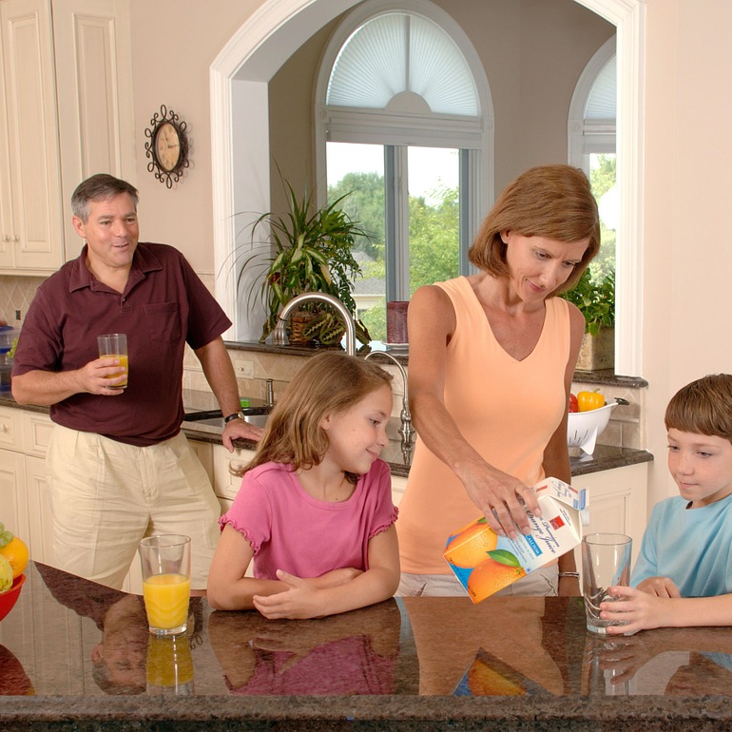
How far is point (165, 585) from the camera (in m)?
1.450
